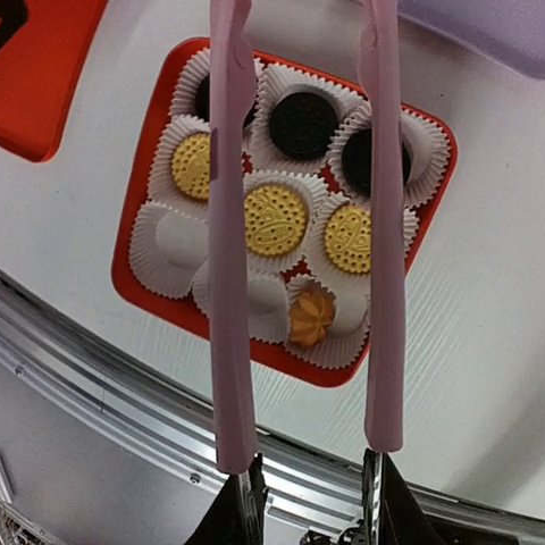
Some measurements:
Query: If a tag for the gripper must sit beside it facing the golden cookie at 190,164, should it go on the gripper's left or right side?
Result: left
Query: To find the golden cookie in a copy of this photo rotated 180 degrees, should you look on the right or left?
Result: right
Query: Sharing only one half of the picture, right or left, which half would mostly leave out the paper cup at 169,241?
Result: right
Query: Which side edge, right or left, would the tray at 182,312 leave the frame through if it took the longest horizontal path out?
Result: right
